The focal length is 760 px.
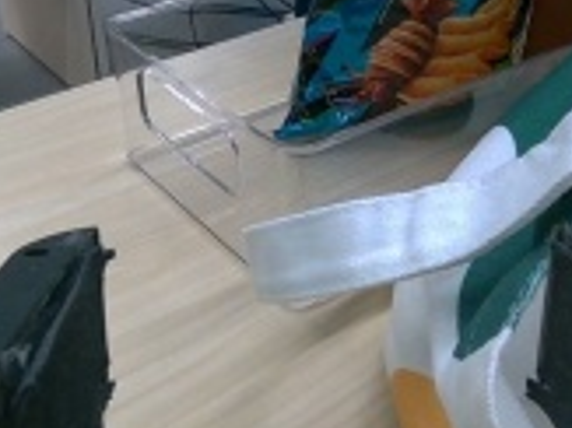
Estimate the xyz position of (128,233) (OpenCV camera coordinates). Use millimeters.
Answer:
(-76, 9, 362)

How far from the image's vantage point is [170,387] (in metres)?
0.286

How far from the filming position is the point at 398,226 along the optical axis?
198mm

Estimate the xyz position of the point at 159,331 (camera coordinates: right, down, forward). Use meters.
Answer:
(-0.052, 0.048, 0.310)

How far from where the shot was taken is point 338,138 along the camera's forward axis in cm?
28.4

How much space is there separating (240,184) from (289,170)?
0.124ft

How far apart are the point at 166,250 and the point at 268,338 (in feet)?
0.239

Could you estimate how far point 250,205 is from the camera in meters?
0.317

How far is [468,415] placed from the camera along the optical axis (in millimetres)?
147

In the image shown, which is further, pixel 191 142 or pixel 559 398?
pixel 191 142

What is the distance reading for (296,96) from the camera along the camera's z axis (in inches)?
16.26

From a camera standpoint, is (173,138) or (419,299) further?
(173,138)

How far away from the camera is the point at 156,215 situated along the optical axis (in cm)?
37.3

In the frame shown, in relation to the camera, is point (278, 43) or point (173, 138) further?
point (278, 43)

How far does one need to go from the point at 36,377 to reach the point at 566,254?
0.069 meters

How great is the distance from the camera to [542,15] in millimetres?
401

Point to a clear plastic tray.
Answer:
[201, 128]
